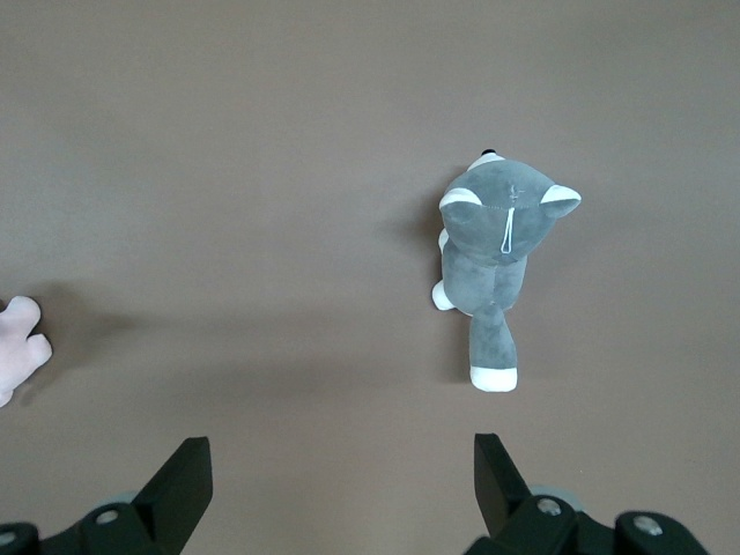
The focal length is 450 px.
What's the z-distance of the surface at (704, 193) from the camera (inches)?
around 23.6 inches
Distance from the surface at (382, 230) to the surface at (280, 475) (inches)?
around 14.5 inches
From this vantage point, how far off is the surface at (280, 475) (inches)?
around 24.6 inches
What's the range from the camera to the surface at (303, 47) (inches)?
around 22.8 inches
